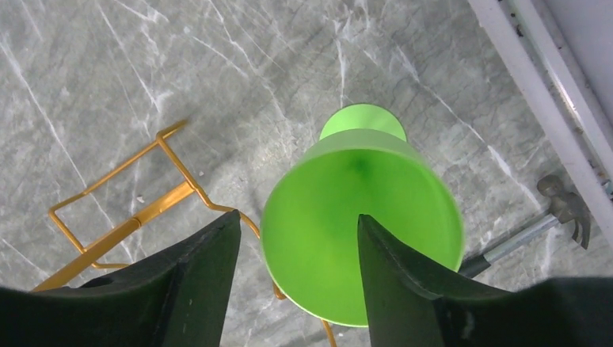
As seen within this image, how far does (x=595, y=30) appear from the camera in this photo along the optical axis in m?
0.240

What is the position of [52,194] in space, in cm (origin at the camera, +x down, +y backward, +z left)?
(2.3, -36.9, 27.3)

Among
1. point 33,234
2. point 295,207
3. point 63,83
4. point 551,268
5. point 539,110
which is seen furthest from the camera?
point 33,234

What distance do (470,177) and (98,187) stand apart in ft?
1.183

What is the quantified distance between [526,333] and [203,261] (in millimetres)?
82

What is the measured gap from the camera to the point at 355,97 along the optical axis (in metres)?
0.284

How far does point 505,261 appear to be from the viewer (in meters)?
0.307

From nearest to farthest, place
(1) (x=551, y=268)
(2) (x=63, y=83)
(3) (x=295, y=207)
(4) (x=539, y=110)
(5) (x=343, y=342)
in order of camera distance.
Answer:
(3) (x=295, y=207), (4) (x=539, y=110), (1) (x=551, y=268), (2) (x=63, y=83), (5) (x=343, y=342)

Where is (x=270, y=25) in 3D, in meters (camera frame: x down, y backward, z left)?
(-0.119, -0.277, 0.029)

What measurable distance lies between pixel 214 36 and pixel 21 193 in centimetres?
28.5

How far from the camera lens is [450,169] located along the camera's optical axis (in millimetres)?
290

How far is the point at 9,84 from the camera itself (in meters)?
0.335

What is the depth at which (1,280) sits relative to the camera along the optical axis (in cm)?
42.4

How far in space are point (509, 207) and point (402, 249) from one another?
243 mm

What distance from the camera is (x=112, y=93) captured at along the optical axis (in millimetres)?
320

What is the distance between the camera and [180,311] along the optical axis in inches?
3.21

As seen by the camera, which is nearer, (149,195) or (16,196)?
(149,195)

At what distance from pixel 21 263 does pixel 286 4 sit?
426 mm

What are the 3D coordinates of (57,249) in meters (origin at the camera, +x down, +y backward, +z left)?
(0.087, -0.393, 0.286)

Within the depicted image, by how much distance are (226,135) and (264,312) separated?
0.195m

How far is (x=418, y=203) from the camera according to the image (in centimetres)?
16.8

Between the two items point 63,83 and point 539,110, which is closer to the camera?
point 539,110

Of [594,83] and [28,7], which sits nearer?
[594,83]
